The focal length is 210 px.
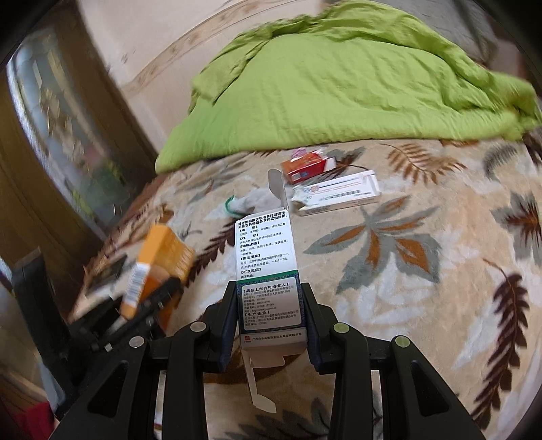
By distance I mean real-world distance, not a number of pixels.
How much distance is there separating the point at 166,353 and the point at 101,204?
1.051 metres

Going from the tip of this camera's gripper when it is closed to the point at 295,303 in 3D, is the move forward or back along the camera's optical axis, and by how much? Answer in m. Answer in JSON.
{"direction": "back", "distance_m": 0.033}

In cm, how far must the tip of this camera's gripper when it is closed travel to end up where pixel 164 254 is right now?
11.2

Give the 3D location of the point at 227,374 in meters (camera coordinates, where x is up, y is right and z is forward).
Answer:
(-0.131, -0.037, 0.158)

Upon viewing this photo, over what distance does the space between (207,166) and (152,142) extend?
0.753 m

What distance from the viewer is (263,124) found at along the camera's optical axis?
1.514 ft

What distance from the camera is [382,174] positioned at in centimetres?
28.1

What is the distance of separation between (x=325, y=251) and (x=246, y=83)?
1.693 feet

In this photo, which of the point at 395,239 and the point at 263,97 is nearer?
the point at 395,239

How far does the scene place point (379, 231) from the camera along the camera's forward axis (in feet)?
0.710

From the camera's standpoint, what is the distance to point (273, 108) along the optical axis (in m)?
0.443

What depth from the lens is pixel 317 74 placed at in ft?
1.331

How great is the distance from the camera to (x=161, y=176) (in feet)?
2.236

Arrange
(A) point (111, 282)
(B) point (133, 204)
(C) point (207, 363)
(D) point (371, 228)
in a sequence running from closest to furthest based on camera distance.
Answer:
1. (C) point (207, 363)
2. (D) point (371, 228)
3. (A) point (111, 282)
4. (B) point (133, 204)

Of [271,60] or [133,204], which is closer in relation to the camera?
[271,60]

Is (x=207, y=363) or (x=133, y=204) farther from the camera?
(x=133, y=204)

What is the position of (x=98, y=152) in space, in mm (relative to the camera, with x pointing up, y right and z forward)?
(403, -840, 717)

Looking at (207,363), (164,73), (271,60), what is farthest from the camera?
(164,73)

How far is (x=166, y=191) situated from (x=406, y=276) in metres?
0.601

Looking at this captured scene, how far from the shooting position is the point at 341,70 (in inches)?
15.03

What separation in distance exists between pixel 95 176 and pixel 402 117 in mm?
1191

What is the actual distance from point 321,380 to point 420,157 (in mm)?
370

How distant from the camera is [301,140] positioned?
0.434 meters

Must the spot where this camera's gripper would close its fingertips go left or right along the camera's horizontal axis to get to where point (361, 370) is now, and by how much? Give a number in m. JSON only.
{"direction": "right", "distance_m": 0.031}

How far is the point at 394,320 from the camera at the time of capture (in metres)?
0.143

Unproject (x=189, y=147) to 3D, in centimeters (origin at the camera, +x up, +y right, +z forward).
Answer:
(26.3, -23.5, 56.1)

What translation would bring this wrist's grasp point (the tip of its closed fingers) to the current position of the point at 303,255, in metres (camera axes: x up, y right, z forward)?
(0.011, 0.040, 0.108)
